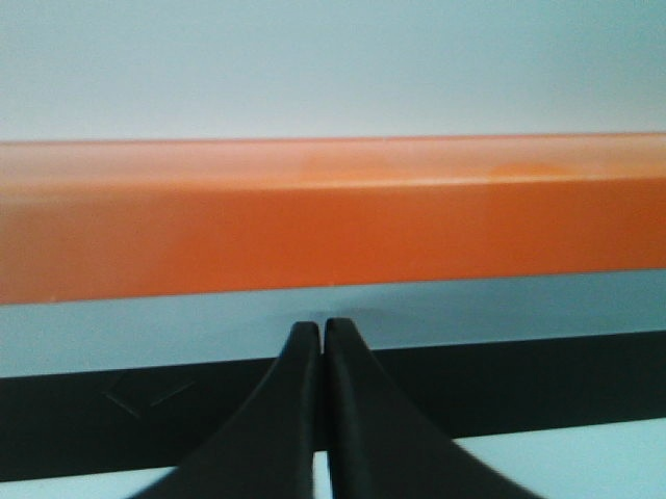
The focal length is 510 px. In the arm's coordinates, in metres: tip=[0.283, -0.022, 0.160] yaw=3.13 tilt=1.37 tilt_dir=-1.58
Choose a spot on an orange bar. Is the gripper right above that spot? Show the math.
Orange bar: pixel (333, 213)
Spot straight below the gripper: (324, 357)
Gap right in the image ≈ 0.000 m
Gap up in the image ≈ -0.002 m
Image right, in the arm's axes = (cos(yaw), sin(yaw)) = (cos(3.13), sin(3.13)) = (-1.000, 0.012)
Image up, in the arm's axes = (-sin(yaw), cos(yaw)) = (-0.012, -1.000)
Move = gap right × image right + gap up × image up = 0.000 × (-1.000, 0.012) + (-0.002) × (-0.012, -1.000) = (0.000, 0.002) m
Goal = tip + move = (0.283, -0.022) + (0.000, 0.002) = (0.283, -0.020) m
Length of the move = √(0.000² + 0.002²) = 0.002 m
Lined up (within 0.02 m)? 0.002 < 0.02, so yes
